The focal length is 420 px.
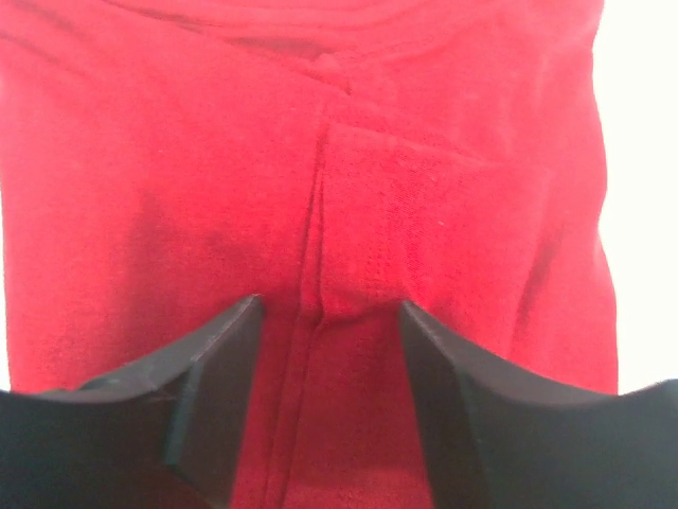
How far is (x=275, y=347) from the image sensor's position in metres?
0.148

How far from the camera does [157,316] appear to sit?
14.5cm

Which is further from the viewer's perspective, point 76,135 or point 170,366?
point 76,135

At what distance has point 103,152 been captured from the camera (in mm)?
149

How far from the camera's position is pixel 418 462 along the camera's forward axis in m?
0.145

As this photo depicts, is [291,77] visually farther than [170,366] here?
Yes

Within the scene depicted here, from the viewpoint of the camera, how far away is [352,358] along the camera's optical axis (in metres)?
0.147

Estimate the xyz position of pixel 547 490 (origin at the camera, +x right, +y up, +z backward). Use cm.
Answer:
(3.0, -3.2, -5.6)

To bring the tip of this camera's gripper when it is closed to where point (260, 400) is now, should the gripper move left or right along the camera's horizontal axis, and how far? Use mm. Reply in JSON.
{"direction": "left", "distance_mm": 23}

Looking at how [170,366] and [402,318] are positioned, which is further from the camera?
[402,318]

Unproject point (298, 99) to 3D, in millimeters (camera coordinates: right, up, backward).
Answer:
(-12, 61, -159)

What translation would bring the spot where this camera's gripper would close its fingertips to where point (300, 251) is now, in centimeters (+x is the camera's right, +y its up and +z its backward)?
(-1.0, 2.0, -0.1)

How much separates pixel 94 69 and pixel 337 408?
0.152 meters

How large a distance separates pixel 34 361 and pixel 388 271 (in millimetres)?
125

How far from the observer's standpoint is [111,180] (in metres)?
0.148

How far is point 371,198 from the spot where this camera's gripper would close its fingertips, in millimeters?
43

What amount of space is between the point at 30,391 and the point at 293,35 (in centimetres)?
16.0

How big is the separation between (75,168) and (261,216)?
6.8 cm

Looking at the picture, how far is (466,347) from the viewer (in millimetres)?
99

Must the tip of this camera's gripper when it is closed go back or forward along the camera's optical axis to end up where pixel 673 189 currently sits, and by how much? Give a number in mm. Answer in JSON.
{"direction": "forward", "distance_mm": 21}

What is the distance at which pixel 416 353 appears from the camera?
122 millimetres

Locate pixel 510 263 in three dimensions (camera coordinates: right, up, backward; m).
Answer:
(0.067, -0.002, -0.155)

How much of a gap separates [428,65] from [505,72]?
0.103 ft

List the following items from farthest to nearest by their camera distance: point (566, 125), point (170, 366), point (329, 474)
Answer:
point (566, 125)
point (329, 474)
point (170, 366)

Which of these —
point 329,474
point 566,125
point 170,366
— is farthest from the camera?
point 566,125

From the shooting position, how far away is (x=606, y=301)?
162mm

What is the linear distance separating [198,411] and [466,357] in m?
0.058
